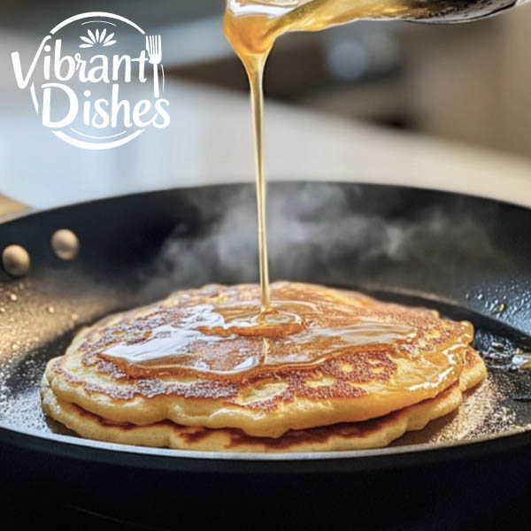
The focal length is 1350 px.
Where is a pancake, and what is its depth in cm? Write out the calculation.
Location: (268, 444)
Edges: (52, 416), (459, 402)
Apparent size = √((459 − 52)² + (416 − 402)²) = 407 px
Real size ≈ 14.8 cm
Distance = focal length × real size / apparent size = 1350 × 14.8 / 407 = 49.1 cm
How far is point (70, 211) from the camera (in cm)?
65.6
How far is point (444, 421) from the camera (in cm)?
50.5
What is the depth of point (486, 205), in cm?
64.7
